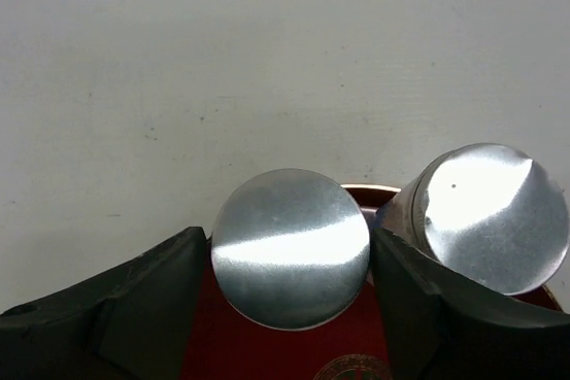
the dark-red tray at (234, 373) separation from fingertips (cm): 17
